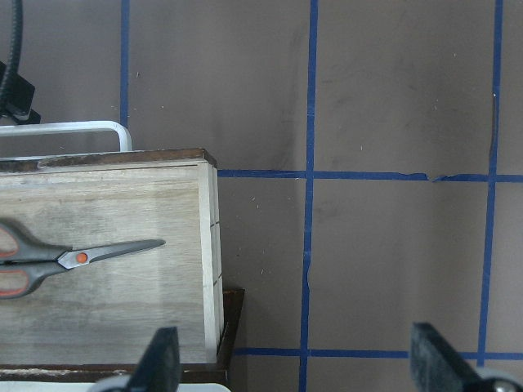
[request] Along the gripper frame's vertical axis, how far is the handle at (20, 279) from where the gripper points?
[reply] down: 4.8 cm
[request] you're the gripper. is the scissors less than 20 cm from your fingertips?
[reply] no
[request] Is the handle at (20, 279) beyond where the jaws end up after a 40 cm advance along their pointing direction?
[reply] no
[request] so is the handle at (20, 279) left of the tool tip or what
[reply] yes
